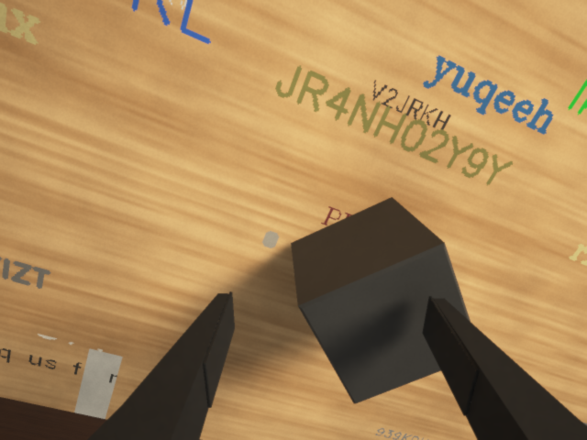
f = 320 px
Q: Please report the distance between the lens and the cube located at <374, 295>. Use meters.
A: 0.114 meters.
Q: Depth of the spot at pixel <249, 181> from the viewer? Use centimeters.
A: 15.3 centimeters.
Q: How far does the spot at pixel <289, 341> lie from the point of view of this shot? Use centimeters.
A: 18.9 centimeters.
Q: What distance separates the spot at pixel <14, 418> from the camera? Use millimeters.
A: 1311 millimeters.
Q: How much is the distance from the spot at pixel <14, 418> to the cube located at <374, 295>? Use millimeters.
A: 1837 millimeters.
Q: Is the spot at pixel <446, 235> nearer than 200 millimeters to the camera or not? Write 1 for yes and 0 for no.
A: 1
